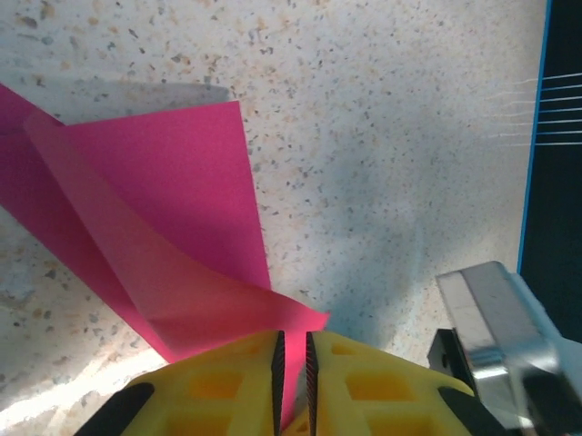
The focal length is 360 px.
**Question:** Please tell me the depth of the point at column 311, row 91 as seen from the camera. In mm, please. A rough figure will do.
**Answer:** 155mm.

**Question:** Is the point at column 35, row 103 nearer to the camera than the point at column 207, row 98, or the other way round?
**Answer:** The point at column 35, row 103.

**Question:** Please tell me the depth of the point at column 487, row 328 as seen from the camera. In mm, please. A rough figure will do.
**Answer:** 107mm.

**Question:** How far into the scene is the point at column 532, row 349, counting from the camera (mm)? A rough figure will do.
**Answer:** 97mm.

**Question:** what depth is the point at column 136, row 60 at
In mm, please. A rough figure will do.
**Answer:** 99mm.

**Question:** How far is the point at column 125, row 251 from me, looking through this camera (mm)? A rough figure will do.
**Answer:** 101mm.

